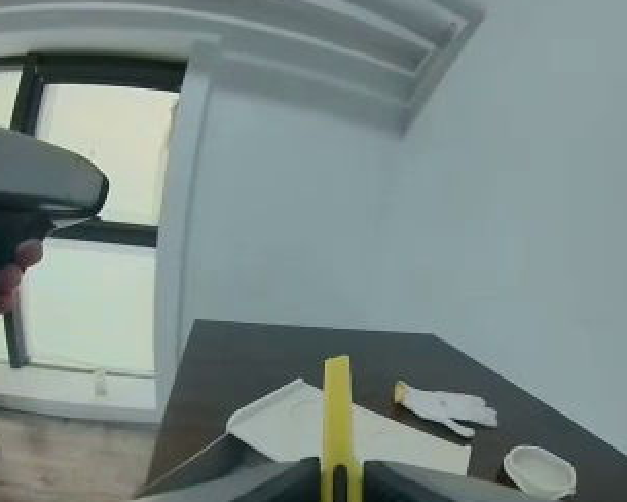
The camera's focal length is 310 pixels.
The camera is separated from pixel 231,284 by 1.50 metres.
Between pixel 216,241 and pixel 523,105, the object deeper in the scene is pixel 216,241.
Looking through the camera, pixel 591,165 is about 0.60 metres away.
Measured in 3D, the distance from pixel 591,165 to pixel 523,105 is 0.34 metres.
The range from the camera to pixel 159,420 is 1.44 metres.
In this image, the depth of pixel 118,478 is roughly 1.00 metres.
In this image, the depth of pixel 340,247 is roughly 1.60 metres.
